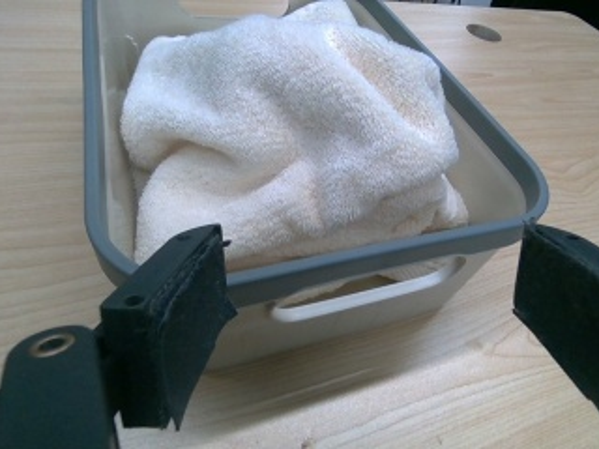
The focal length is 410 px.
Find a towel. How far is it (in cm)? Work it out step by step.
Position in the image: (287, 130)
Opposite edges: (134, 164), (444, 103)
Apparent size = sqrt((444 - 134)**2 + (164 - 103)**2) = 316 px
Real size ~ 15.1 cm
Distance = focal length * real size / apparent size = 410 * 15.1 / 316 = 19.6 cm
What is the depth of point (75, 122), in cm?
28.2
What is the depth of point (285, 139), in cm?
18.2
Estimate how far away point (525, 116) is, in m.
0.410
